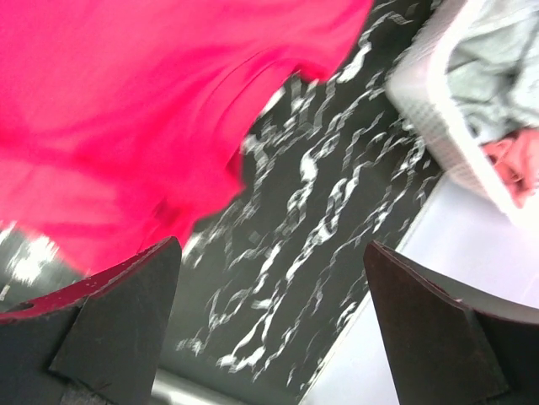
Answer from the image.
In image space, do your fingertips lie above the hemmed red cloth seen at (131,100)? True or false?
False.
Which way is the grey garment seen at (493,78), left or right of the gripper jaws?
Right.
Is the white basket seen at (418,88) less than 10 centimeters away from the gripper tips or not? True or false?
False.
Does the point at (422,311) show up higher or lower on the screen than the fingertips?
Lower.
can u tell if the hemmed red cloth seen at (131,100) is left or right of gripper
Left.
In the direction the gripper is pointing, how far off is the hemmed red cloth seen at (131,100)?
16.5 centimeters.
